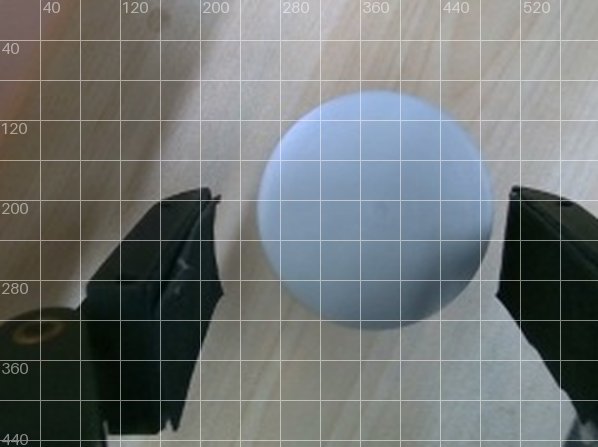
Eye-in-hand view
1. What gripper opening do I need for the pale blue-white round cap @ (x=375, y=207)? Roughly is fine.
The pale blue-white round cap @ (x=375, y=207): about 4 centimeters.
